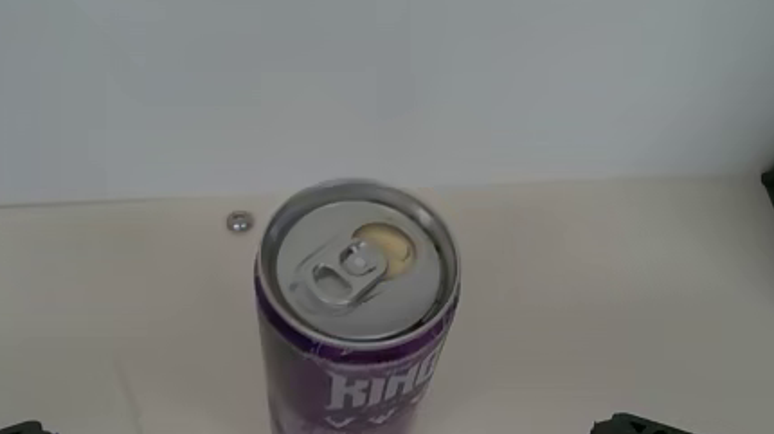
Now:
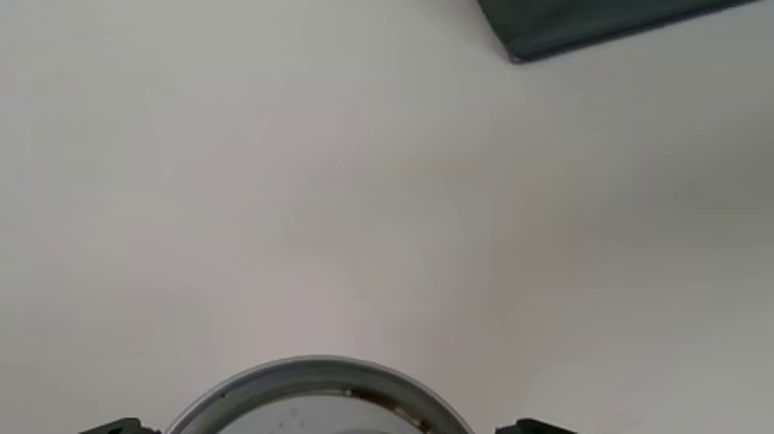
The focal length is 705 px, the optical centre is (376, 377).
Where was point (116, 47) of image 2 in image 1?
hidden
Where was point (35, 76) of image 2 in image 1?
hidden
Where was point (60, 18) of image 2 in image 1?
hidden
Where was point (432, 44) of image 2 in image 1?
[768, 323]
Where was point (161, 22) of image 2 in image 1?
[501, 243]
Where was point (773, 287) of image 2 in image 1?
out of view
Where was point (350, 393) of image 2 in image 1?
moved
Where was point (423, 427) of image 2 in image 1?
moved
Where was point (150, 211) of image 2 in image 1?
out of view
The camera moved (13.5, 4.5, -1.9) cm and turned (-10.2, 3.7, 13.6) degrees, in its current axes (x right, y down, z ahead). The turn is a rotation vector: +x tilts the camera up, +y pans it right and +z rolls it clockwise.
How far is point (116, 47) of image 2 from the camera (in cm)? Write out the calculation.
In image 1: hidden, so can't triangulate
Depth by eye ~ 37.5 cm
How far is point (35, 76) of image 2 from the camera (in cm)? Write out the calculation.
In image 1: hidden, so can't triangulate
Depth by eye ~ 36.6 cm
